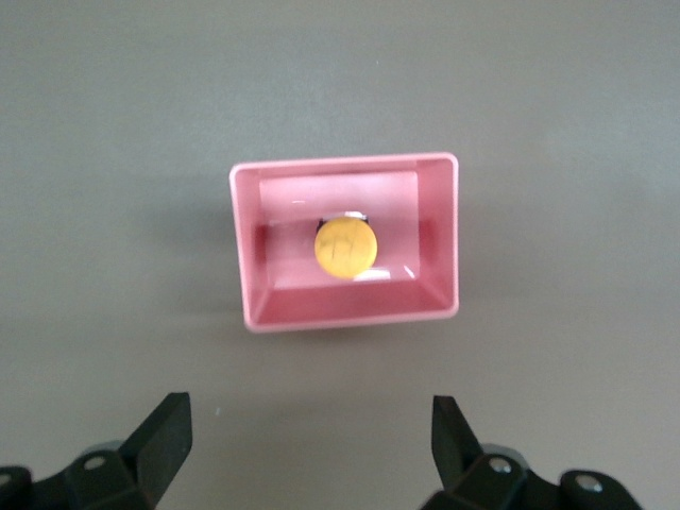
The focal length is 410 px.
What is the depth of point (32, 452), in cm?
34.2
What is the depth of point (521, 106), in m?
0.325
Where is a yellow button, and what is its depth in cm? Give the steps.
Pixel: (345, 244)
Opposite edges: (315, 248), (376, 248)
Size in the image = 376 - 315 = 61 px
True size ~ 3.8 cm
Distance from the camera = focal length * true size / size in the image = 410 * 3.8 / 61 = 25.5 cm
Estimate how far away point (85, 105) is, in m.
0.301
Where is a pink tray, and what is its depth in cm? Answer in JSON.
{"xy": [407, 191], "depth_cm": 32.9}
